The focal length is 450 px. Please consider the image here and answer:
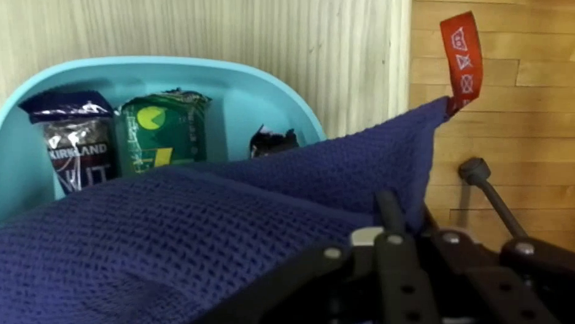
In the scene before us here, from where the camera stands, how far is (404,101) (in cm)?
27.5

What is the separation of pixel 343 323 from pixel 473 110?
0.980 m

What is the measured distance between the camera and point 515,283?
3.70 inches

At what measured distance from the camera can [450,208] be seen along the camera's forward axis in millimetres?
1052

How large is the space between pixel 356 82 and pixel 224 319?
0.204m

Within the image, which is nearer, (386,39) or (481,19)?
(386,39)

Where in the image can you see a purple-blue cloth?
[164,227]

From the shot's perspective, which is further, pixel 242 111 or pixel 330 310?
pixel 242 111

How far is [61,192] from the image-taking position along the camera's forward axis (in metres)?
0.276

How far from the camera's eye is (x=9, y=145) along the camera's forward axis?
0.250 m

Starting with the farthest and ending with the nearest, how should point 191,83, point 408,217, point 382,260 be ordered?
point 191,83 → point 408,217 → point 382,260

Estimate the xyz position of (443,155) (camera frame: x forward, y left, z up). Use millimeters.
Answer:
(1022, -364, 16)

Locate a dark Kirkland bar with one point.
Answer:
(76, 141)

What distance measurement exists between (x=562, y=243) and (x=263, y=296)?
120.6 centimetres

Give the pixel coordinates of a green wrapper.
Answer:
(164, 128)

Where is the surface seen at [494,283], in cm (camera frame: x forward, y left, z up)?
(9.4, -4.5, -2.7)

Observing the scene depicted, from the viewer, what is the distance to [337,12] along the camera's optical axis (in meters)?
0.264

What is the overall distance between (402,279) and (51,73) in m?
0.211

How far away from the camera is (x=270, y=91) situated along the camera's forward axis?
0.829ft

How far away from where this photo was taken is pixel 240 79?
0.820 feet

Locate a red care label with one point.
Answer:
[463,57]
